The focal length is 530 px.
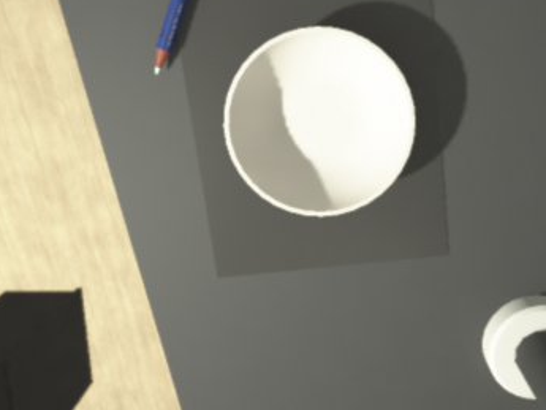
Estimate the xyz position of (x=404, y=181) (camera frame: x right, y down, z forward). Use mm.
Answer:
(111, -20, 432)

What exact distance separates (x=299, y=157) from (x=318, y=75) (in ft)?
0.23

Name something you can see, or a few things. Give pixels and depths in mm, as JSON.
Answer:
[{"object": "marker", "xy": [176, 8], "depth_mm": 397}, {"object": "bowl", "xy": [318, 121], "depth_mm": 420}]

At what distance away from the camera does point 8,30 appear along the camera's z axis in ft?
3.46

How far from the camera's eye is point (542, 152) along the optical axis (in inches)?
16.26

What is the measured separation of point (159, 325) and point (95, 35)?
25.7 centimetres

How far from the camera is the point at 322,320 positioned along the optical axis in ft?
1.57

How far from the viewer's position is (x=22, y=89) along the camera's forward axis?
3.571 feet

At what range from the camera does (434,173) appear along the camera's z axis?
1.401 feet

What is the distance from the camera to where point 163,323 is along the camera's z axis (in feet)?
1.63

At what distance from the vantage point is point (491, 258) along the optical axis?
44.6 cm

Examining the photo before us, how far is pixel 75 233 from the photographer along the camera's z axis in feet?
3.85

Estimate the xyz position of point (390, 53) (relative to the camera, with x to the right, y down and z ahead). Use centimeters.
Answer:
(9.3, -12.1, 40.1)
